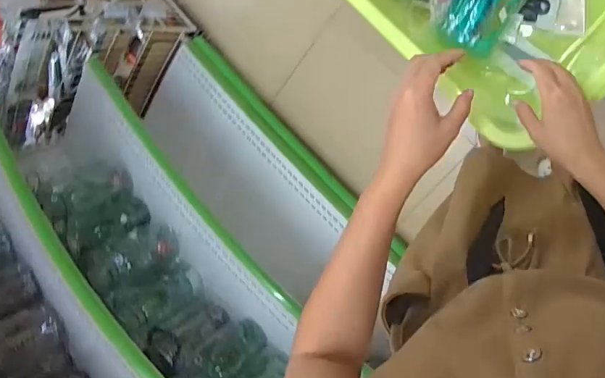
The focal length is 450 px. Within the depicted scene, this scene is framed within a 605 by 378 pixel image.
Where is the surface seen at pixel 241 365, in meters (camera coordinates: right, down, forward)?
(-0.164, 0.422, 1.016)

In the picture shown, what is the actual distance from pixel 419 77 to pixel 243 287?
2.602ft

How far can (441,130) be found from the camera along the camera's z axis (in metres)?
0.40

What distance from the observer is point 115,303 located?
0.96 metres

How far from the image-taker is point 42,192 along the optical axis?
105.7 centimetres

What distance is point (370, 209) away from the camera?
40.3 cm

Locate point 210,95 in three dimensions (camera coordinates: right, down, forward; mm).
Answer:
(-308, -295, 1420)

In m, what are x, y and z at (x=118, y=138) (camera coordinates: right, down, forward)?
(-0.515, -0.124, 1.153)

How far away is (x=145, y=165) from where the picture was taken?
111.7cm

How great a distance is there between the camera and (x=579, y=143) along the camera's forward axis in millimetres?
368

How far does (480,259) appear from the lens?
1.374 ft

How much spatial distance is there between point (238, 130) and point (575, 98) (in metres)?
1.12

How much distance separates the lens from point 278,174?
1349 millimetres

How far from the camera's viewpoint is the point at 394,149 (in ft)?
1.33
